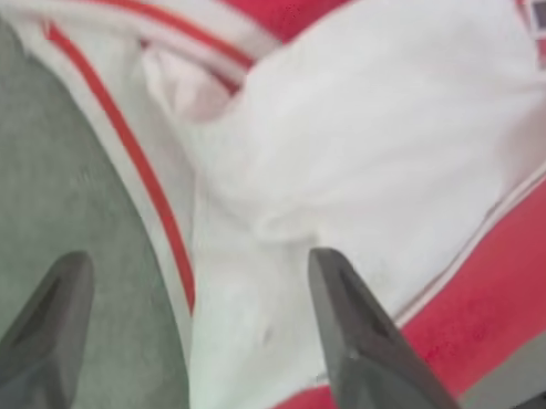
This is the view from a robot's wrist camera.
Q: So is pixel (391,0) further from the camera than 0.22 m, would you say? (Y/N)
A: N.
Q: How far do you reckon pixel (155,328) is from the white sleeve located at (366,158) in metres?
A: 0.082 m.
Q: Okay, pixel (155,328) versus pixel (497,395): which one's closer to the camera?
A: Pixel (155,328).
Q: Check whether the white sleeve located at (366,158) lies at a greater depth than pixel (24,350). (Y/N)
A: Y.
